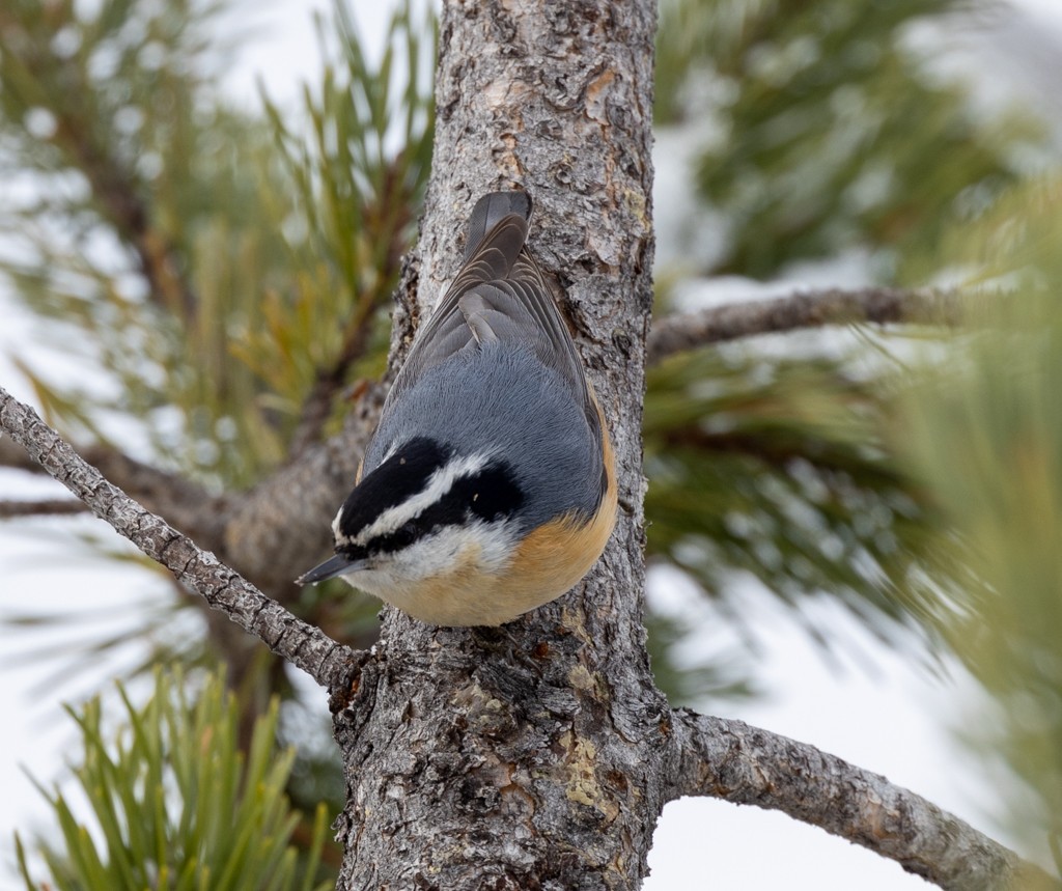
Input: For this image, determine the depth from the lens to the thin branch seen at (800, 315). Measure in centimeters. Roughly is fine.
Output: 38 cm
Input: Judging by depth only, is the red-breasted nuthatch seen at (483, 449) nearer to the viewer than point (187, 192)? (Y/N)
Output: Y
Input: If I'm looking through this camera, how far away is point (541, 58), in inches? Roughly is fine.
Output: 13 in
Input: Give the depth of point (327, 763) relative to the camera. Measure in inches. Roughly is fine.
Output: 16 in
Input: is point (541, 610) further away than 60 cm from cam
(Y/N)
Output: N
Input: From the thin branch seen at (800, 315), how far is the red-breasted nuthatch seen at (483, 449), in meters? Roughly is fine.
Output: 0.09 m
